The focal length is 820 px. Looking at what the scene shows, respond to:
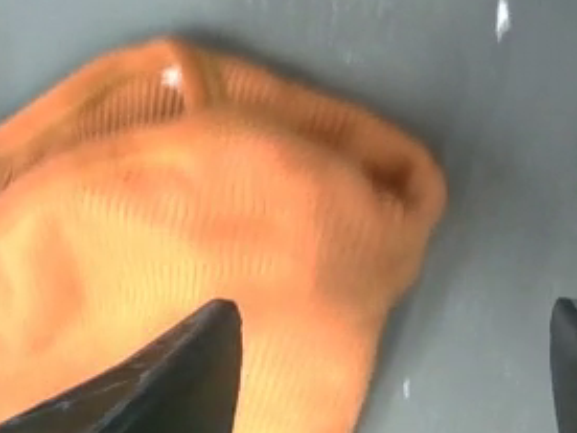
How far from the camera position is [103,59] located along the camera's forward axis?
194mm

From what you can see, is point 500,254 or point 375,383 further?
point 375,383

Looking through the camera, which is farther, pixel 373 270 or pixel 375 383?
pixel 375 383

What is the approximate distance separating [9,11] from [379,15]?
102 mm

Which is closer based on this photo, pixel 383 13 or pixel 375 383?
pixel 383 13

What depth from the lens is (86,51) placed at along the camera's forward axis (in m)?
0.206

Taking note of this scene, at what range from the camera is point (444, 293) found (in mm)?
178

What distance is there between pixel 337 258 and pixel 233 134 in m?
0.033

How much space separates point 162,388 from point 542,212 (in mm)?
88

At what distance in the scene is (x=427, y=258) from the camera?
177mm

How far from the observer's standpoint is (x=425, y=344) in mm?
186

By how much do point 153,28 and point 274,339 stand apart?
0.076 meters

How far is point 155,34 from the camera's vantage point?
0.635 ft

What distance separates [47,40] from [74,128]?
1.05 inches

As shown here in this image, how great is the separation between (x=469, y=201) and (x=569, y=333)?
4.5cm

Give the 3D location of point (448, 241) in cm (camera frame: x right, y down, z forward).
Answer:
(3.4, 0.5, 17.3)

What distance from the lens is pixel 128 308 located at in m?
0.197

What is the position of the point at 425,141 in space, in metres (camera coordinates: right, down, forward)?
(0.028, -0.016, 0.167)

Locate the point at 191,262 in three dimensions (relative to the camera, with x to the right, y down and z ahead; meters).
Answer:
(-0.020, 0.010, 0.181)

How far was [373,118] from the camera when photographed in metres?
0.169

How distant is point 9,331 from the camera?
21.8 cm
